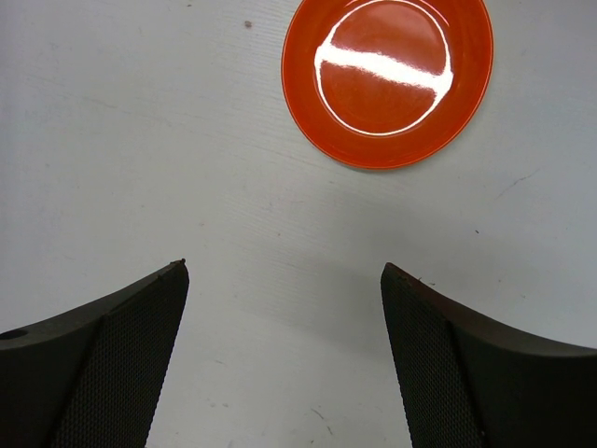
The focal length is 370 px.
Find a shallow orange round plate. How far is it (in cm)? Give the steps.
Position in the image: (386, 77)
Edge pixels: (283, 84), (487, 84)
Span in pixels = 487 − 283 = 204 px
True span ≈ 15.0 cm
Depth = focal length × true span ÷ span in pixels = 370 × 15.0 ÷ 204 = 27.2 cm
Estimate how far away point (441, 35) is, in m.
0.266
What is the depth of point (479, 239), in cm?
29.9
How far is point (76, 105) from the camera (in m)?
0.357
